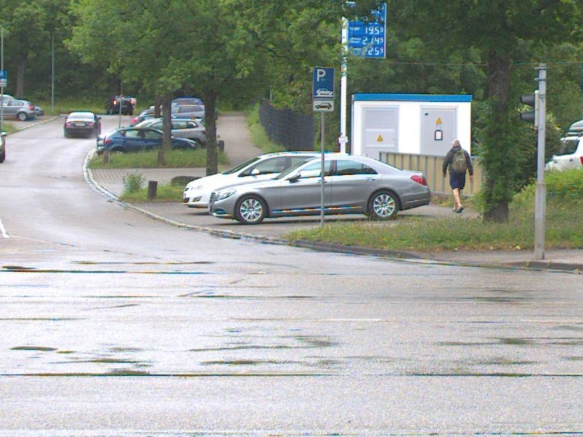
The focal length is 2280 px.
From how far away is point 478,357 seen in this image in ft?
60.9

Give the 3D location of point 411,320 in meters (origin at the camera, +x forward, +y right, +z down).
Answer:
(22.56, 1.19, 1.01)

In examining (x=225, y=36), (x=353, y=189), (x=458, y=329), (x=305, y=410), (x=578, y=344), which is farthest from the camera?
(x=225, y=36)

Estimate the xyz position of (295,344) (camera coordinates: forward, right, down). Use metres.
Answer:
(19.85, 0.04, 1.08)

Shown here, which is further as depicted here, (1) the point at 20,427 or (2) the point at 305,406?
(2) the point at 305,406

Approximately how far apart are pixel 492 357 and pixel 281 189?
33317 mm

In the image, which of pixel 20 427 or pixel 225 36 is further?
pixel 225 36

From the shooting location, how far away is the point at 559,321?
22671 millimetres

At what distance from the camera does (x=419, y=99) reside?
79.3 metres

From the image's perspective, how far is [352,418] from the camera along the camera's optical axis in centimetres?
1421

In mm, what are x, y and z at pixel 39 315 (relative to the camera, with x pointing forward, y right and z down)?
(23198, -2552, 974)

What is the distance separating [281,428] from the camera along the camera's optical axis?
45.2 ft

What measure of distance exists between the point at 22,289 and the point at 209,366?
10.9 metres

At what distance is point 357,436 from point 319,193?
38.5 meters

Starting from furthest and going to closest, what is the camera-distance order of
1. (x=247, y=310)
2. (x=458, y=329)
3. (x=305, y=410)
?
(x=247, y=310)
(x=458, y=329)
(x=305, y=410)

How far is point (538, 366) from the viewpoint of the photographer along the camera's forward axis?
1801 centimetres

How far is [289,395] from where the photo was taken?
51.5 ft

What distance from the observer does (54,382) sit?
16877mm

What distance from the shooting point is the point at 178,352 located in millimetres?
18976

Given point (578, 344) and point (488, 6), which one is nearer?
point (578, 344)

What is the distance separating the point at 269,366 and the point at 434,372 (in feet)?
4.55

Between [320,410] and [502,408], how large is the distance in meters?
1.17

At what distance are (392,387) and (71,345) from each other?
4.11 metres
